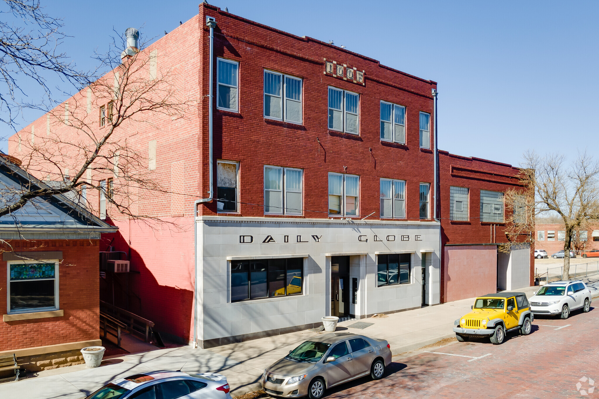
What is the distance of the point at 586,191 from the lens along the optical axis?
1313 inches

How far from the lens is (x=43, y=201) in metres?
14.6

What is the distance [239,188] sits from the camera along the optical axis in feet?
62.3

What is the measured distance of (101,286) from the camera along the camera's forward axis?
79.9ft

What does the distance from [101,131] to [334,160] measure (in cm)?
1357

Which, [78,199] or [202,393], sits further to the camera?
[78,199]

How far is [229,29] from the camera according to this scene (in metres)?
18.9

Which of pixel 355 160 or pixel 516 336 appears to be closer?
pixel 516 336

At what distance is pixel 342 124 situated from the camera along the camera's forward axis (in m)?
23.2

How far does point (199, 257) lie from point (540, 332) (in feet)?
48.9

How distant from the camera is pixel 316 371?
1235cm

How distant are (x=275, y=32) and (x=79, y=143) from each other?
46.1 feet

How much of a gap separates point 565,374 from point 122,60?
77.6ft

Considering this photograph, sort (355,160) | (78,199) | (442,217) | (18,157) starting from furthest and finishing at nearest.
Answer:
(18,157)
(442,217)
(355,160)
(78,199)

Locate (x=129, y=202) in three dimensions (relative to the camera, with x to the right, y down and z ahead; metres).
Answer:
(-8.11, 0.15, 22.06)

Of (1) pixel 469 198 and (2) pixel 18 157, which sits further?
(2) pixel 18 157

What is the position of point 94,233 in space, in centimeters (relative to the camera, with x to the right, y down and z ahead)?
(-697, 117, 1578)

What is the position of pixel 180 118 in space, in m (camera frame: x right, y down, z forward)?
(-4.90, -3.34, 19.03)

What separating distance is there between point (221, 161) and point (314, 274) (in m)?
6.75

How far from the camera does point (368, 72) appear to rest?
24719 mm

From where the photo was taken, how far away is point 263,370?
48.4 ft

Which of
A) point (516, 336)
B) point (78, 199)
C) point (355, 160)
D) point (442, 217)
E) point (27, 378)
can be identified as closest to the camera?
point (78, 199)

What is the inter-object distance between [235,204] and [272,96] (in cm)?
514
